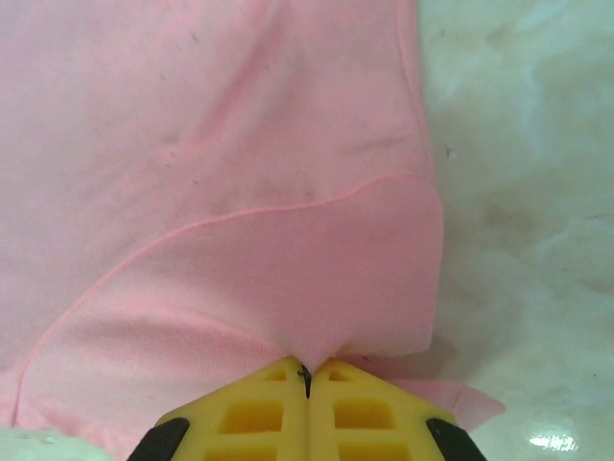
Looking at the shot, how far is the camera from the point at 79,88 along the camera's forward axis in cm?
22.3

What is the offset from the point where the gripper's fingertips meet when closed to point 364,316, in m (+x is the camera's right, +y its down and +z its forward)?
(0.023, -0.001, 0.063)

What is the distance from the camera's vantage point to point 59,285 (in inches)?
7.93

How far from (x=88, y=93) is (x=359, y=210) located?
176mm

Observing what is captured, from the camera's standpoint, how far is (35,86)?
231mm

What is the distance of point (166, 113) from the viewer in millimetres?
201

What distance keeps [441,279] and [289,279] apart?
66mm

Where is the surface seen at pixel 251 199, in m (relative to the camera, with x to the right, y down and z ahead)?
(-0.026, -0.017, 0.179)

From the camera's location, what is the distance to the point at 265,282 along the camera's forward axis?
0.168 m

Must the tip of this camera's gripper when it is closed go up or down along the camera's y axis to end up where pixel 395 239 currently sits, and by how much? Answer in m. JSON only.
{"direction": "up", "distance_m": 0.033}

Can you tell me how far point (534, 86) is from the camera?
16.2 cm

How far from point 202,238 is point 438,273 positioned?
4.30 inches

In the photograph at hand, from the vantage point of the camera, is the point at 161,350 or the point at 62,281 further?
the point at 62,281

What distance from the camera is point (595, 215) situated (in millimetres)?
151

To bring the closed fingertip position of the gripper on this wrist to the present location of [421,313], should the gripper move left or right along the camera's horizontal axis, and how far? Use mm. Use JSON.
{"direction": "right", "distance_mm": 47}

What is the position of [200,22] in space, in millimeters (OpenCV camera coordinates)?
(-59, -117, 206)

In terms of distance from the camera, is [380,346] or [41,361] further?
[41,361]

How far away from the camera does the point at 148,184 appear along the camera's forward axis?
0.195m

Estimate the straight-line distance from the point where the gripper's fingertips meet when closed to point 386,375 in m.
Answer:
0.079

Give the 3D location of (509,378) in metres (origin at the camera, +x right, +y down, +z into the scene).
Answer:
(0.082, 0.058, 0.151)

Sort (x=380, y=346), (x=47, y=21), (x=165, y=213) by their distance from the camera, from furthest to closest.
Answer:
(x=47, y=21) → (x=165, y=213) → (x=380, y=346)

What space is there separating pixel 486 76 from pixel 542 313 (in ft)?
0.344

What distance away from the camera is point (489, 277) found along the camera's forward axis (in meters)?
0.157

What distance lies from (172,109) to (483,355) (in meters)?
0.191

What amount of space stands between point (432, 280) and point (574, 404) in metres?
0.070

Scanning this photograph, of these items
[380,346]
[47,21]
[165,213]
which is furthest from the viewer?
[47,21]

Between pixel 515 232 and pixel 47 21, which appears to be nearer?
pixel 515 232
